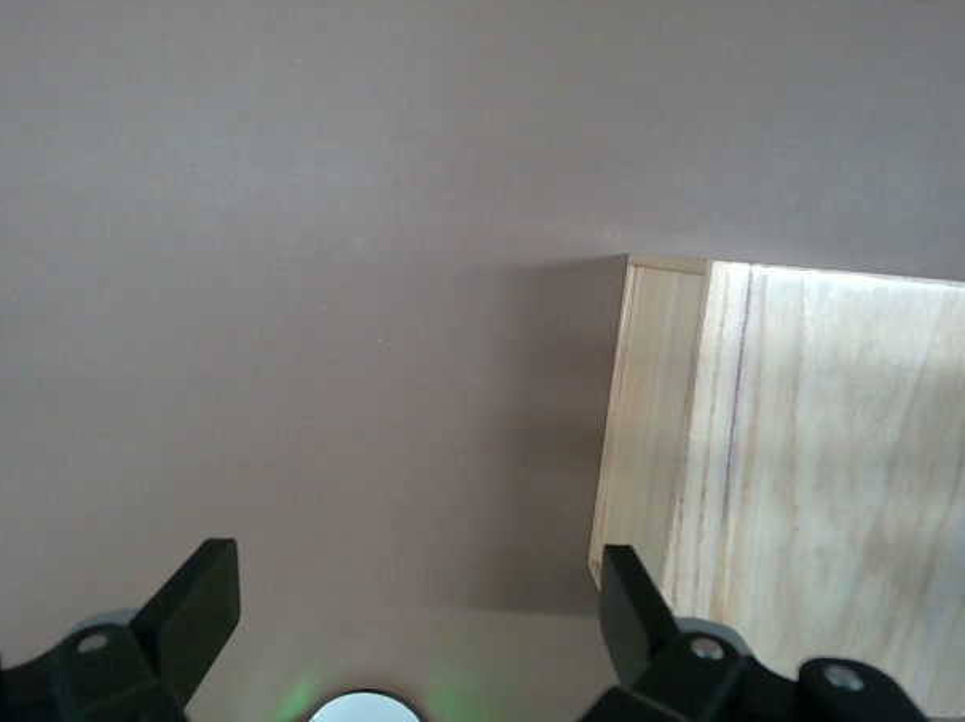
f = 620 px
### How much reach is still needed along the approach axis to get level with the wooden box at column 782, row 470? (Unit: cm) Roughly is fine. Spell it out.
Twenty-eight centimetres.

### Exercise: find the lateral displacement from the fingertips to the wooden box at column 782, row 470. (Unit: cm) Roughly is fine. Spell it out.
Right: twenty-five centimetres.

